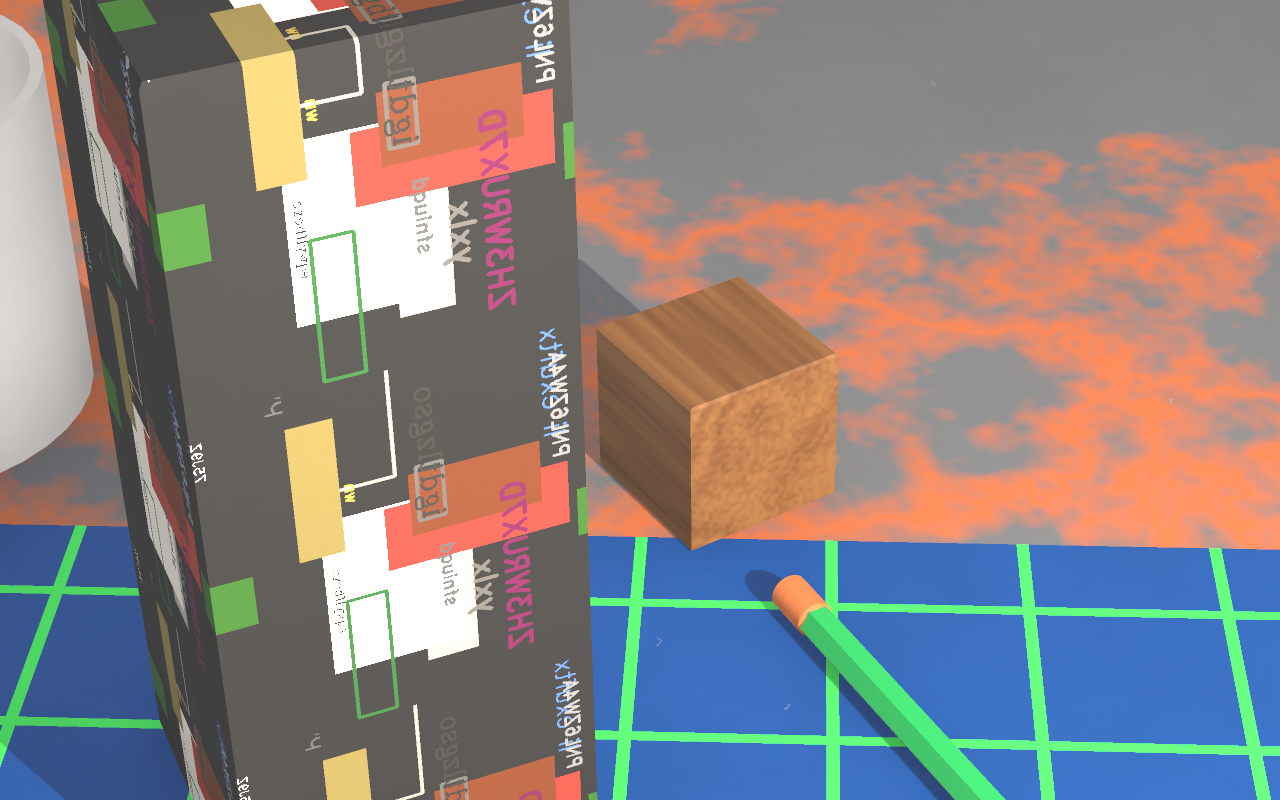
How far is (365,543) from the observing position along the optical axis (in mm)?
461

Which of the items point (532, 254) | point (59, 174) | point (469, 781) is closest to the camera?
point (532, 254)

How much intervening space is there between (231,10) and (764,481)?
0.230 meters

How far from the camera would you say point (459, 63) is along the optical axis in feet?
1.368

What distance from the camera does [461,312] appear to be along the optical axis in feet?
1.453

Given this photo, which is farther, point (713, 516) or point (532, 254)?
point (713, 516)

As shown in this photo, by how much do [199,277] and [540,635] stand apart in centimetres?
10.7

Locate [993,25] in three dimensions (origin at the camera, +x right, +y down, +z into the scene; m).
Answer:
(0.108, -0.115, 0.818)

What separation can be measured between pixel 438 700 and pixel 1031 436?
0.210m

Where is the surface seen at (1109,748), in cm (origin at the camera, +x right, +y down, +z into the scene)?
(9.8, 7.2, 55.4)

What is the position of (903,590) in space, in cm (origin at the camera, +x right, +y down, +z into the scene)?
(5.9, 4.3, 59.8)

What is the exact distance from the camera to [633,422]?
0.614 metres

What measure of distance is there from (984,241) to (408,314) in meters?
0.309

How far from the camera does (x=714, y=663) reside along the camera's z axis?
57.8cm

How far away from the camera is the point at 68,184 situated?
2.460 ft

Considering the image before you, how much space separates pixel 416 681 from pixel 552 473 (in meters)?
0.048

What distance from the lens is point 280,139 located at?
0.412 m

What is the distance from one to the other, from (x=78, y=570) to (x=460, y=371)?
192mm

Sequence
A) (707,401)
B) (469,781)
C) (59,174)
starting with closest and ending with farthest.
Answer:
(469,781) → (707,401) → (59,174)

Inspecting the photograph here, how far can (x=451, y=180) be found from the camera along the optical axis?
16.86 inches

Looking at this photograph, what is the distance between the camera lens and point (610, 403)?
0.621 metres

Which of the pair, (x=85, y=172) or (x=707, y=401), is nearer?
(x=85, y=172)

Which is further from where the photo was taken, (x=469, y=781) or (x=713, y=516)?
(x=713, y=516)
